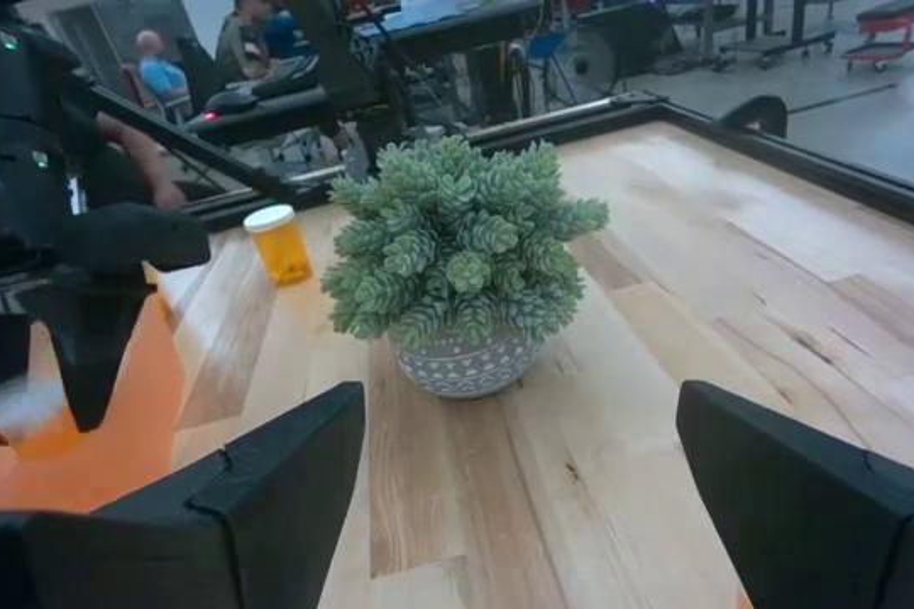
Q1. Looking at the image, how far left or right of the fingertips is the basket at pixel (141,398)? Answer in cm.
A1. left 22.1

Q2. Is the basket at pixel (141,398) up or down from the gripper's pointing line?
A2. down

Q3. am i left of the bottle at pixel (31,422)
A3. no

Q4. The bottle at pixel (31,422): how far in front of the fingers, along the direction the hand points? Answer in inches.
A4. 5.2

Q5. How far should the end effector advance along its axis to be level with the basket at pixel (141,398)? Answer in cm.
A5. 20.8

